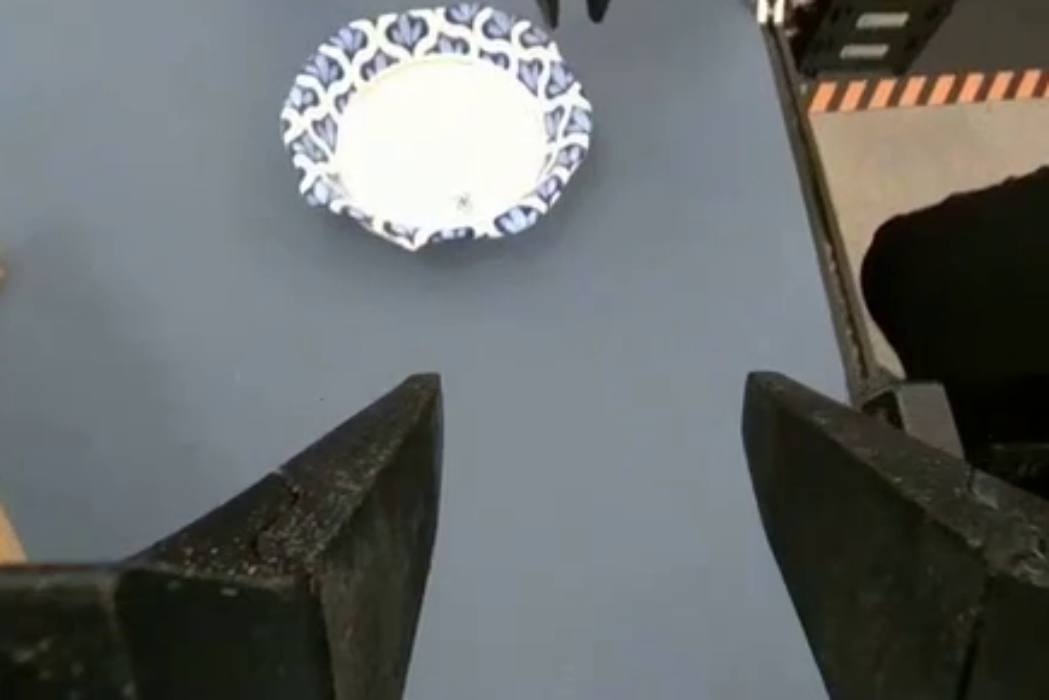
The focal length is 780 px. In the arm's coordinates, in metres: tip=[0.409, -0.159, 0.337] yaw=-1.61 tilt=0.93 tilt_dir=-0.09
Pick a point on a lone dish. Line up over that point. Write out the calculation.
Lone dish: at (440, 126)
Where the gripper would land: (502, 674)
Gap right in the image ≈ -0.047 m
Gap up in the image ≈ 0.314 m
Image right, in the arm's axes = (cos(yaw), sin(yaw)) = (cos(-1.61), sin(-1.61)) = (-0.039, -0.999)
Image up, in the arm's axes = (-sin(yaw), cos(yaw)) = (0.999, -0.039)
Move = gap right · image right + gap up · image up = -0.047 · (-0.039, -0.999) + 0.314 · (0.999, -0.039) = (0.316, 0.035) m
Goal = tip + move = (0.409, -0.159) + (0.316, 0.035) = (0.725, -0.124) m
Length of the move = √(0.316² + 0.035²) = 0.318 m
Lined up before the move (within 0.02 m)? 0.318 ≥ 0.02, so no
